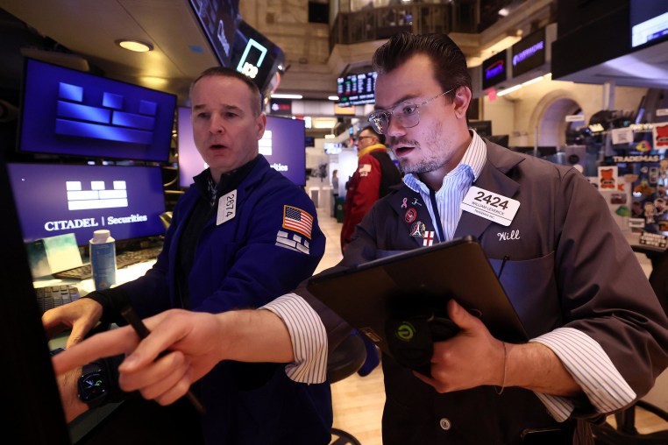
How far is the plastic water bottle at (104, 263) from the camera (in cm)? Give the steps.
Endpoints: (101, 229), (103, 289)
Real span ≈ 25.2 cm
Span in the image = sqrt((103 - 101)^2 + (289 - 229)^2) = 60 px
Focal length ≈ 380 px
Distance = focal length * real span / span in the image = 380 * 25.2 / 60 = 159.6 cm
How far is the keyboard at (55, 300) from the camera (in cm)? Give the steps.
Endpoints: (37, 302), (77, 288)
Real span ≈ 14.8 cm
Span in the image = sqrt((77 - 37)^2 + (302 - 288)^2) = 42 px
Distance = focal length * real span / span in the image = 380 * 14.8 / 42 = 133.9 cm
